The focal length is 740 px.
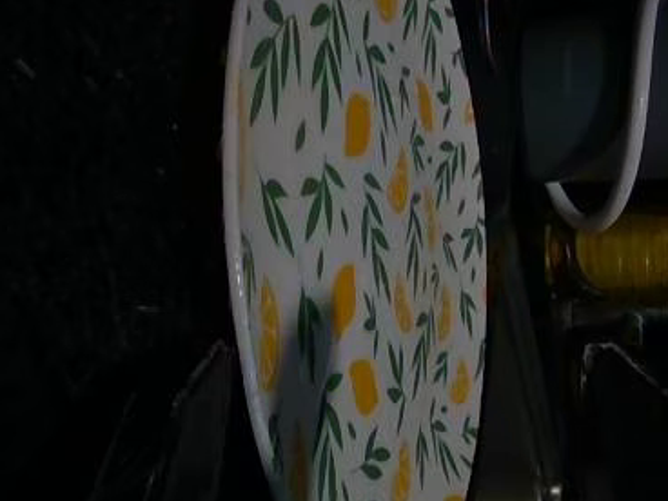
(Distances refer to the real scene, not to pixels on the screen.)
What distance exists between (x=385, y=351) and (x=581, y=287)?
0.37 meters

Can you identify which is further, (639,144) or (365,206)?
(639,144)

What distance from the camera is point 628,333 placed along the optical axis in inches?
22.48

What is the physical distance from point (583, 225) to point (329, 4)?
335 mm

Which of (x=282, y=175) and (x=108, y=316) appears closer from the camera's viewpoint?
(x=108, y=316)

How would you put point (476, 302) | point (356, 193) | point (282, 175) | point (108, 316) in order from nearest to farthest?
point (108, 316)
point (282, 175)
point (356, 193)
point (476, 302)

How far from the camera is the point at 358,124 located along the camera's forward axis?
205 mm

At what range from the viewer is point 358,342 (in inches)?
7.97

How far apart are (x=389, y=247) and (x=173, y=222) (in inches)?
4.48

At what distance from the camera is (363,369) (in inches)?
8.11

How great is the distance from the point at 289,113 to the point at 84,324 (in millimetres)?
81

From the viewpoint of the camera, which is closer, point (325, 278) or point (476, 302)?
point (325, 278)

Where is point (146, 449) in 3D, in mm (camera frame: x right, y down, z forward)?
(-19, 20, 76)

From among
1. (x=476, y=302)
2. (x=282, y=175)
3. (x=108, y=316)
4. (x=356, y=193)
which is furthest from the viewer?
(x=476, y=302)

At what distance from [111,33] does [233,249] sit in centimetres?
3.7

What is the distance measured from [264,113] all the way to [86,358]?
6.9cm

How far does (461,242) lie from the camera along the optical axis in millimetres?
283

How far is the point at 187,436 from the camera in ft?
0.27

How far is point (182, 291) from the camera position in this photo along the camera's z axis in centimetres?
11.9

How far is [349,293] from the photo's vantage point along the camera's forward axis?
197mm

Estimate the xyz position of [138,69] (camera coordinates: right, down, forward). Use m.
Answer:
(-0.030, -0.028, 0.116)

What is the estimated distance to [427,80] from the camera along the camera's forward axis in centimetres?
25.3

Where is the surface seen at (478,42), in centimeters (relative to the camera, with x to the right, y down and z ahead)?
(7.0, -10.1, 35.9)
